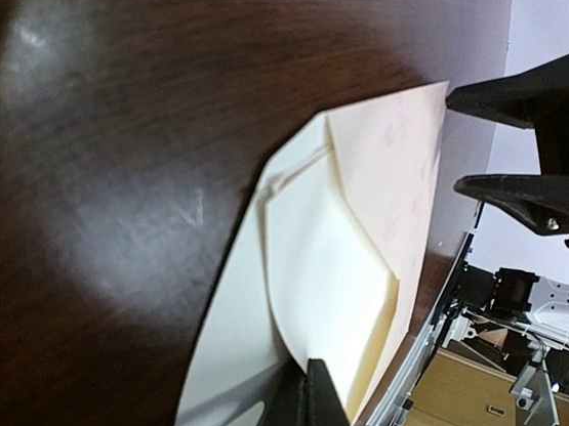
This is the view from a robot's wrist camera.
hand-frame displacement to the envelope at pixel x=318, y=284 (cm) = right by 0, up by 3, forward by 1
